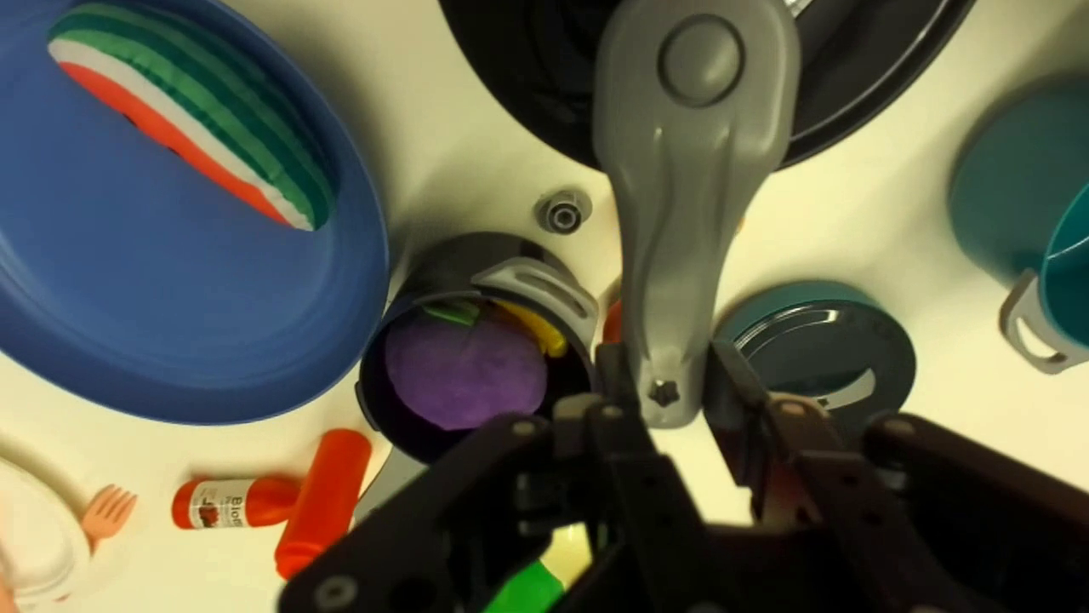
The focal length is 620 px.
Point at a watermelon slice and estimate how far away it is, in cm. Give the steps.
Position in the image: (196, 127)
Endpoints: (171, 149), (240, 52)
Size in pixels = sqrt((240 - 171)^2 + (149 - 52)^2) = 119 px
Real size ≈ 5.3 cm
Depth = focal length * real size / size in pixels = 620 * 5.3 / 119 = 27.6 cm
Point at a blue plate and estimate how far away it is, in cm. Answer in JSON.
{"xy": [170, 290], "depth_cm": 36.4}
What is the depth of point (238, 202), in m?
0.337
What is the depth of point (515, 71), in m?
0.153
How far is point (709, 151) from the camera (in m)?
0.132
